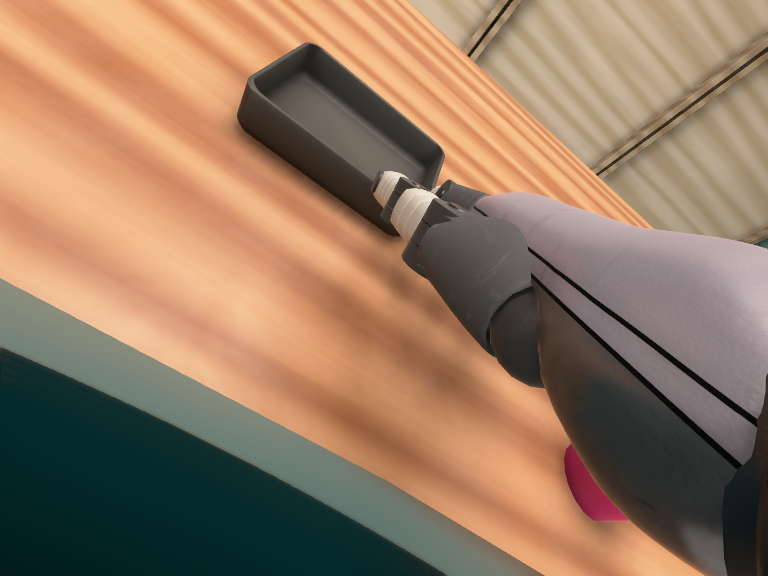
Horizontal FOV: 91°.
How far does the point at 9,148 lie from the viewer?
0.142m

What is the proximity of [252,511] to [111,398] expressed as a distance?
0.038 meters

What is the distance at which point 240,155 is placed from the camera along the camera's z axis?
0.204m

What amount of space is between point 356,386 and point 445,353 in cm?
6.4

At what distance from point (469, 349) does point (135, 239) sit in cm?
18.0

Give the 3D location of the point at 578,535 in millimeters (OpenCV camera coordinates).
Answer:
(105, 134, 203)

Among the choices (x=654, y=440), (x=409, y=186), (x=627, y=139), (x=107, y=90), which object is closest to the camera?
(x=654, y=440)

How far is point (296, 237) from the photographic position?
0.197 m

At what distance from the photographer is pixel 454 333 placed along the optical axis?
228 mm

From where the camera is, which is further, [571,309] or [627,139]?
[627,139]

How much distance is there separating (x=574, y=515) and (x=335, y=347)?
0.165 metres

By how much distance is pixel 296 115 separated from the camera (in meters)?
0.239

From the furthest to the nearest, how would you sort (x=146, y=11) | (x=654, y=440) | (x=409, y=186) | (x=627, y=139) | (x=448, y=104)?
(x=627, y=139), (x=448, y=104), (x=146, y=11), (x=409, y=186), (x=654, y=440)

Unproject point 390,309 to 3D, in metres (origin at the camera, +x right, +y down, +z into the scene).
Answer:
(0.004, 0.012, 0.209)

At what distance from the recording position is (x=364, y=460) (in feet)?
0.519

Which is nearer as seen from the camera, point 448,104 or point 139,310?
point 139,310

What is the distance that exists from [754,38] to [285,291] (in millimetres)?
1162

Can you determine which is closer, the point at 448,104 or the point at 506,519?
the point at 506,519

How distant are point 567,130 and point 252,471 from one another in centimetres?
117.2

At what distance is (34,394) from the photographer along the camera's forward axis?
43 mm

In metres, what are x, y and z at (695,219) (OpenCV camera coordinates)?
(0.902, -0.198, 1.085)

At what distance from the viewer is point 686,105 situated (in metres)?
0.883

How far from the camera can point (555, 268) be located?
0.230 ft
